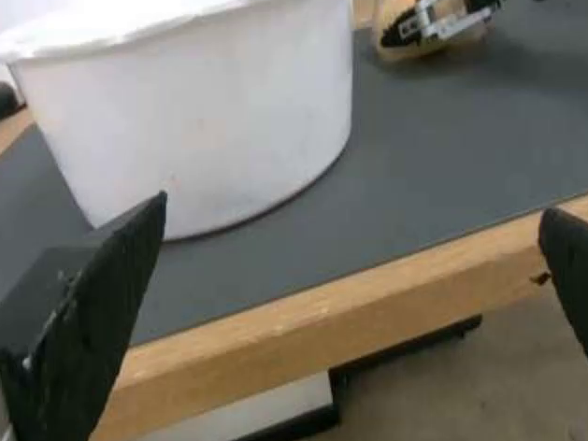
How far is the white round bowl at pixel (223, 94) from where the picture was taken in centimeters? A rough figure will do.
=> 23cm.
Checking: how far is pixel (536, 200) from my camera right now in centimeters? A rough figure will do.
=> 23cm.
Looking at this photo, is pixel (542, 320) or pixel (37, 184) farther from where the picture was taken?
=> Pixel (542, 320).
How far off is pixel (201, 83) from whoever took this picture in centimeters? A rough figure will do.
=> 22cm.
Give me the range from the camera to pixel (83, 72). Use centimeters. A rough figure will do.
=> 22cm.
